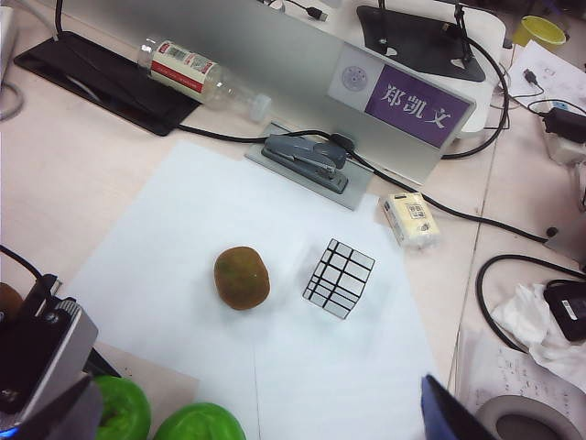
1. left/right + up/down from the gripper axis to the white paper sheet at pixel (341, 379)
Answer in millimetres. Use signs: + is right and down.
[+51, +308]
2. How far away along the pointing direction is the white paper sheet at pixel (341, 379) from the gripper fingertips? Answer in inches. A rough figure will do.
9
